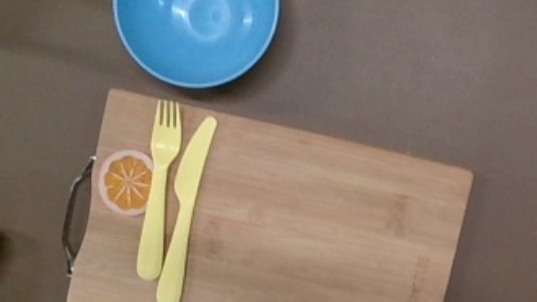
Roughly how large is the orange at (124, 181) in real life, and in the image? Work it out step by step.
True span ~ 5.5 cm
Endpoints: (121, 212), (128, 151)
Span in the image = sqrt((128 - 121)**2 + (212 - 151)**2) = 61 px
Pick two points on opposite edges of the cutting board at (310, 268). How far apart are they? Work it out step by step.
True span ~ 32.1 cm
Endpoints: (90, 217), (443, 300)
Span in the image = sqrt((443 - 90)**2 + (300 - 217)**2) = 363 px
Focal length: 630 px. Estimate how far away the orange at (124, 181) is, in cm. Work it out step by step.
Distance from the camera = focal length * true span / span in the image = 630 * 5.5 / 61 = 56.8 cm
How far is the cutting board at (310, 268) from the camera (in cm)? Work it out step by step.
Distance from the camera = focal length * true span / span in the image = 630 * 32.1 / 363 = 55.7 cm
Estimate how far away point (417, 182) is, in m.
0.556
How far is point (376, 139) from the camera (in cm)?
56.9
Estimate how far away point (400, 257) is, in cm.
56.0
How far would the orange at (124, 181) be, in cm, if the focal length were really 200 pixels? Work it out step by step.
Distance from the camera = focal length * true span / span in the image = 200 * 5.5 / 61 = 18.0 cm
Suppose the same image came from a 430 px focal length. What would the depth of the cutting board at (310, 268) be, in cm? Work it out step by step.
Distance from the camera = focal length * true span / span in the image = 430 * 32.1 / 363 = 38.0 cm
